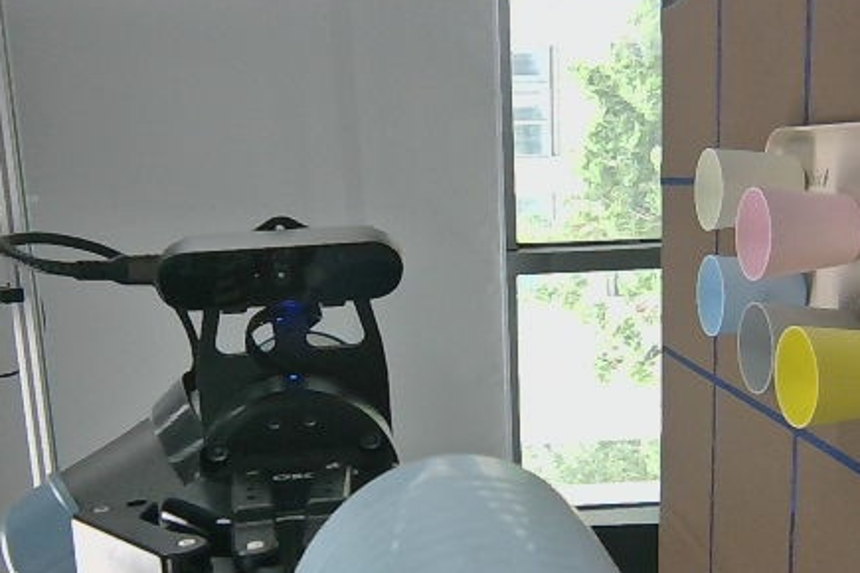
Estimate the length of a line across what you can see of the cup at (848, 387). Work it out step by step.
Real size ≈ 6.5 cm
Endpoints: (848, 330), (848, 419)
Size in the image = 419 - 330 = 89 px
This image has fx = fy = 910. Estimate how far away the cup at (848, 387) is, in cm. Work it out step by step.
Depth = focal length * real size / size in the image = 910 * 6.5 / 89 = 66.5 cm
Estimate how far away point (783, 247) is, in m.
0.722
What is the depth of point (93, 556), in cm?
25.2
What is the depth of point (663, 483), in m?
1.410
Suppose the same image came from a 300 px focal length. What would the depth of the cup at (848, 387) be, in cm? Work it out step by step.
Depth = focal length * real size / size in the image = 300 * 6.5 / 89 = 21.9 cm
